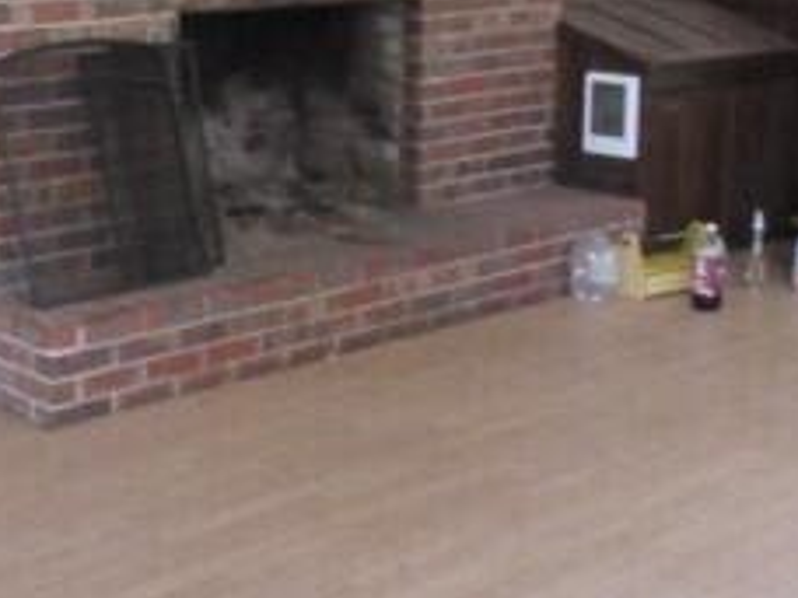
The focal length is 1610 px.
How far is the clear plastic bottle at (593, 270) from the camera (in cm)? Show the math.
Edge pixels: (596, 231), (596, 301)
Physical size ≈ 22.8 cm
Size in the image = 301 - 231 = 70 px
Distance from the camera = focal length · physical size / size in the image = 1610 · 22.8 / 70 = 524.4 cm
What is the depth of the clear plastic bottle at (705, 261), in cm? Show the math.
Edge pixels: (711, 222), (705, 312)
Physical size ≈ 29.2 cm
Size in the image = √((711 - 705)² + (312 - 222)²) = 90 px
Distance from the camera = focal length · physical size / size in the image = 1610 · 29.2 / 90 = 522.4 cm
